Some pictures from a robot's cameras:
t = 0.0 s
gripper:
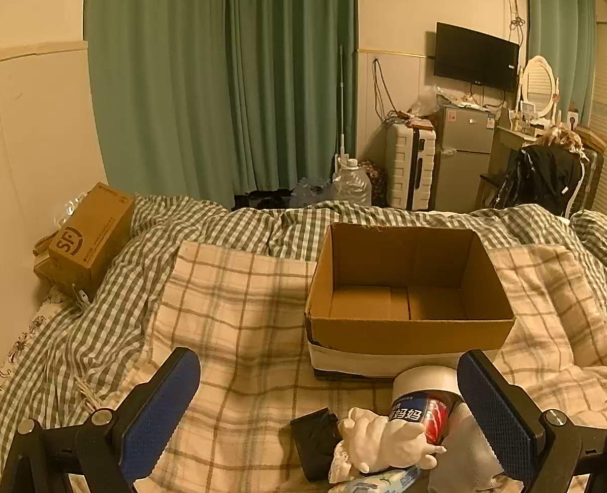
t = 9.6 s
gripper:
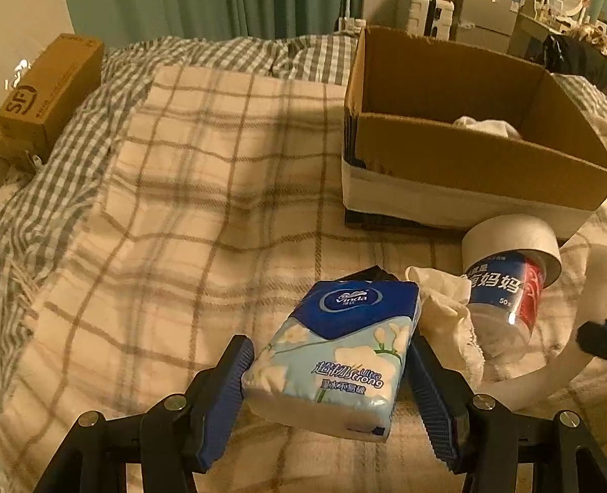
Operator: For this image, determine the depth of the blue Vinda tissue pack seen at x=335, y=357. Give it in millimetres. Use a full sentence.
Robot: Relative to the camera, the blue Vinda tissue pack seen at x=335, y=357 sits at a depth of 92 mm.
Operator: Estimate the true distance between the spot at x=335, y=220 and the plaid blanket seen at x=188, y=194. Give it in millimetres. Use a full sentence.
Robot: The actual distance between the spot at x=335, y=220 and the plaid blanket seen at x=188, y=194 is close to 135 mm.
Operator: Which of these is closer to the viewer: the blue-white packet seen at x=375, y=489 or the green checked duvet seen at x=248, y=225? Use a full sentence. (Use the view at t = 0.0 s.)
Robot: Of the blue-white packet seen at x=375, y=489 and the green checked duvet seen at x=248, y=225, the camera is closer to the blue-white packet.
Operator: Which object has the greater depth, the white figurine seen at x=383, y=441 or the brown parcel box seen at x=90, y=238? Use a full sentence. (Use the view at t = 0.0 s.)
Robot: Between the white figurine seen at x=383, y=441 and the brown parcel box seen at x=90, y=238, the one lying at greater depth is the brown parcel box.
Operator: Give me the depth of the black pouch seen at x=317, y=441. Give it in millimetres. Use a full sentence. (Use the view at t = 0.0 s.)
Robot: The camera sees the black pouch seen at x=317, y=441 at a depth of 265 mm.
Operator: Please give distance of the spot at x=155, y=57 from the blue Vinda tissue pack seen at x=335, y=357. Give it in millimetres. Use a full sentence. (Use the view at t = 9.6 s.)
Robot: The vector from the spot at x=155, y=57 to the blue Vinda tissue pack seen at x=335, y=357 has a length of 482 mm.
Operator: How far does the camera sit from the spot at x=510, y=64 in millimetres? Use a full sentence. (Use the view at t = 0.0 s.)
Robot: From where the picture was taken, the spot at x=510, y=64 is about 1534 mm away.
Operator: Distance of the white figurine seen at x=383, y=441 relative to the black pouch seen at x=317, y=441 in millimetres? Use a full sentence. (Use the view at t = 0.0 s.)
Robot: A straight line from the black pouch seen at x=317, y=441 to the white figurine seen at x=383, y=441 would be 77 mm long.
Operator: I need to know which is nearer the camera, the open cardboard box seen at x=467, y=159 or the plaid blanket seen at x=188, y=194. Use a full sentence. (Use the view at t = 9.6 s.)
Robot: Between the open cardboard box seen at x=467, y=159 and the plaid blanket seen at x=188, y=194, the lens is nearest to the open cardboard box.
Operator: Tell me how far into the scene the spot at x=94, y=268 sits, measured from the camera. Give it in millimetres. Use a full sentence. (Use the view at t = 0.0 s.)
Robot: The spot at x=94, y=268 has a depth from the camera of 477 mm.
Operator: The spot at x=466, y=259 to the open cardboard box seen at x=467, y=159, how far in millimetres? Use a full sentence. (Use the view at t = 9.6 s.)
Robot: The estimated distance from the open cardboard box seen at x=467, y=159 to the spot at x=466, y=259 is 81 mm.
